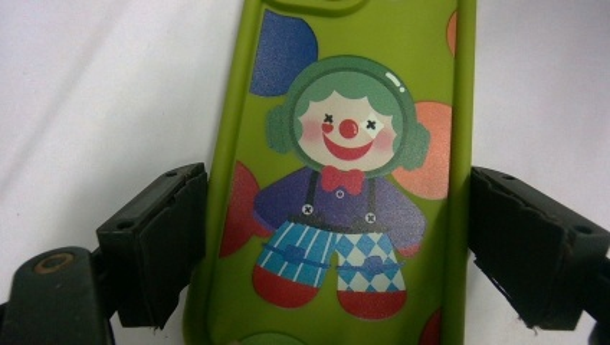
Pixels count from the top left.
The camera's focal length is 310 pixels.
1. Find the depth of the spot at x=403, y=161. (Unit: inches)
Approximately 3.4 in.
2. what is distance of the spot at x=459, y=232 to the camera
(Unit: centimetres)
About 8.2 cm.
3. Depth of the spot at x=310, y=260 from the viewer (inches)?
The spot at x=310, y=260 sits about 3.2 in away.
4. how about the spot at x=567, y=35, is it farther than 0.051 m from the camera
yep
